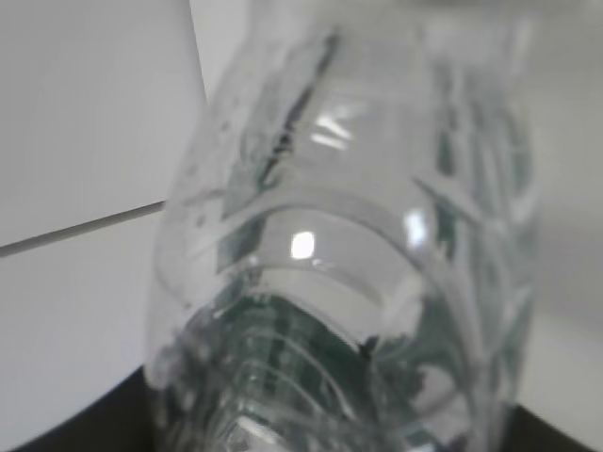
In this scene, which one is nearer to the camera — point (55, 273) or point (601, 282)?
point (601, 282)

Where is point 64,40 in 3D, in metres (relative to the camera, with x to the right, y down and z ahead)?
(-0.171, -0.122, 0.337)

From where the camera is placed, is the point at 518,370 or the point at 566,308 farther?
the point at 518,370

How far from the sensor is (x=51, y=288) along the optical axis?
1.171 ft

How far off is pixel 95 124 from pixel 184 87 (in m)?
0.081

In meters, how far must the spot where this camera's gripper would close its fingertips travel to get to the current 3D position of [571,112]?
0.140

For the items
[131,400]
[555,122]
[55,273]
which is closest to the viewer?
[131,400]

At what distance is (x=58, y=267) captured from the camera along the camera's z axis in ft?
1.174

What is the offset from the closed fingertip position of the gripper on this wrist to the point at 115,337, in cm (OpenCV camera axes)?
(-16.1, 7.6, 27.7)

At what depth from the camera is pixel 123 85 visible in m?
0.367

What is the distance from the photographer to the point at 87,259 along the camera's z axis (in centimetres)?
37.0

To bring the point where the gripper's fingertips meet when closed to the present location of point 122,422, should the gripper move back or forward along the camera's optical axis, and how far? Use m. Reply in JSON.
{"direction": "back", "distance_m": 0.050}

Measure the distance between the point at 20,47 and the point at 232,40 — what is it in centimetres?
14.5

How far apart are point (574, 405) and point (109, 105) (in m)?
0.356

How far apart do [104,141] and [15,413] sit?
220 mm

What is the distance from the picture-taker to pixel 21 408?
1.178 feet

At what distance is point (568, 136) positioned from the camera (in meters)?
0.187

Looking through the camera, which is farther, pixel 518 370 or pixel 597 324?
pixel 518 370

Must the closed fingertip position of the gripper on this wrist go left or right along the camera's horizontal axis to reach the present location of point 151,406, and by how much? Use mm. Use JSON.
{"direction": "left", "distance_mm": 27}

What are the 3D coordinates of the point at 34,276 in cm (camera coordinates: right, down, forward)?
(-19.9, 4.9, 34.8)

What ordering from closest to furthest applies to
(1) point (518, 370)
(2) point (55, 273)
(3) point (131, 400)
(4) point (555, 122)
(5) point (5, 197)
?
(3) point (131, 400) < (4) point (555, 122) < (1) point (518, 370) < (5) point (5, 197) < (2) point (55, 273)

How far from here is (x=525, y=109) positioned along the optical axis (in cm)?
19.8

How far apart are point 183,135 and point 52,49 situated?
4.49 inches

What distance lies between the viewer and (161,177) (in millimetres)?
396

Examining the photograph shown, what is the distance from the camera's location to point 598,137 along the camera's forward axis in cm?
17.8

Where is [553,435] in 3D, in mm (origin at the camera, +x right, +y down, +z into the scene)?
(38, 34, 70)

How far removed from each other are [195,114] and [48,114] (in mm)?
115
